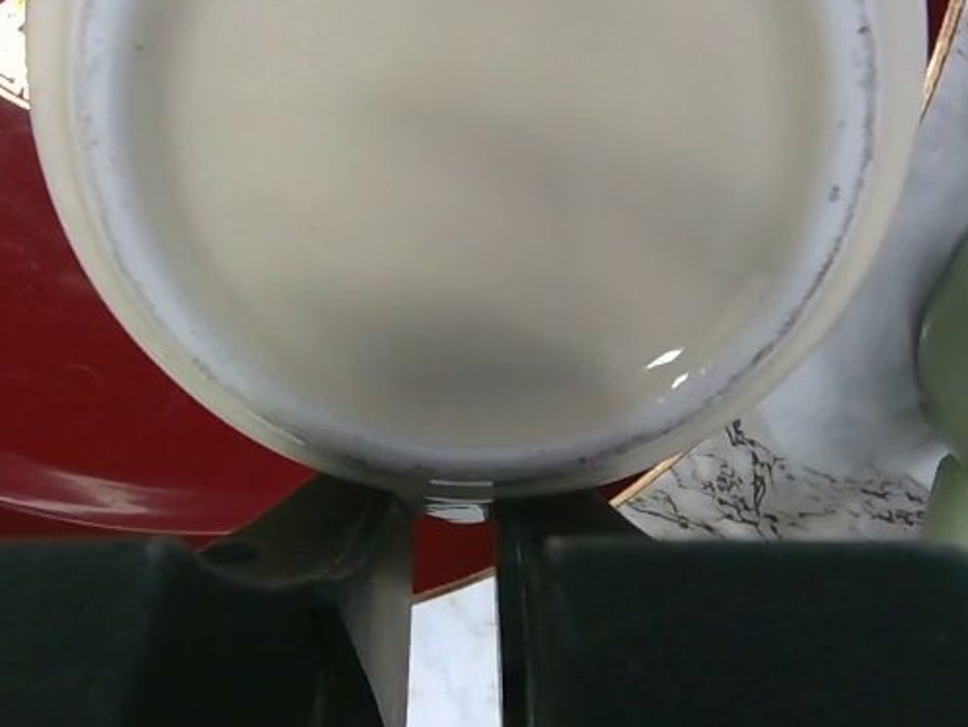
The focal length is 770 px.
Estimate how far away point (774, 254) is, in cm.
8.2
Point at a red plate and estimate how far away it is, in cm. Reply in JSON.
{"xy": [4, 390], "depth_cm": 17.8}
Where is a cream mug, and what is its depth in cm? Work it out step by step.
Location: (476, 156)
Opposite edges: (43, 167), (904, 167)
Span in the image = 904 − 43 = 861 px
Physical span ≈ 9.0 cm
Distance = focal length × physical span ÷ span in the image = 770 × 9.0 ÷ 861 = 8.0 cm
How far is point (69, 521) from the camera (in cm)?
19.3
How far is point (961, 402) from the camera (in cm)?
15.4
